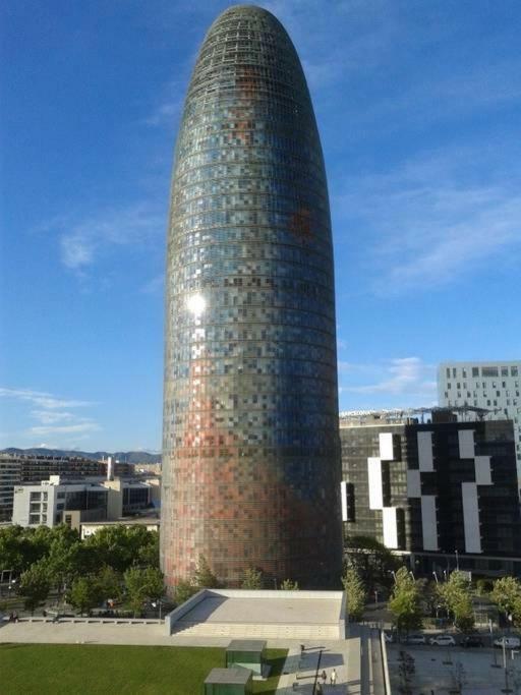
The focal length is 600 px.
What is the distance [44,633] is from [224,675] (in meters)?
27.9

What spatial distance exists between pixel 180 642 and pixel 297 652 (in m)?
11.9

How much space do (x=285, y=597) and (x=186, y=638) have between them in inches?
713

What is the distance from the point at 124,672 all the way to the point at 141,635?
33.9 feet

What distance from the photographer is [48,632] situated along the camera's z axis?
63.2 m

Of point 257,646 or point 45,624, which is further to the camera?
point 45,624

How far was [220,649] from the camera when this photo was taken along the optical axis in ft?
182

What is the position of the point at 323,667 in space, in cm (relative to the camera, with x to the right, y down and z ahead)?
(521, 2662, 5016)

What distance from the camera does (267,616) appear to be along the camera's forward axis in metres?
65.0

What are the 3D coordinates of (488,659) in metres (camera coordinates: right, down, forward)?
(28.27, 38.65, 74.50)

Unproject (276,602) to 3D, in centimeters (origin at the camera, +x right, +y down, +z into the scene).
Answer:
(188, 3046, 7181)

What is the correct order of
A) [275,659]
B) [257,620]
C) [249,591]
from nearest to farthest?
[275,659] < [257,620] < [249,591]

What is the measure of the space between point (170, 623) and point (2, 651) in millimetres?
15824

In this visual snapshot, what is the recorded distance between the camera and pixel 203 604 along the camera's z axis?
71312 millimetres

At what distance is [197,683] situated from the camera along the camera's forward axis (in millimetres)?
47688

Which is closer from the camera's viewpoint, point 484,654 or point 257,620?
point 257,620

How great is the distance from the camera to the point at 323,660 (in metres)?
51.5

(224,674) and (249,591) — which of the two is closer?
(224,674)

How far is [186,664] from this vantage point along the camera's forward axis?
5166 centimetres

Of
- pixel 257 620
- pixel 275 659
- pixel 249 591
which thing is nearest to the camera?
pixel 275 659

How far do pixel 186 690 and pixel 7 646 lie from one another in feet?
73.4

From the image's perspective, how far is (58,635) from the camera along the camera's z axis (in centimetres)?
6172

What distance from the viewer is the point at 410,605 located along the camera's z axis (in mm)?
76625
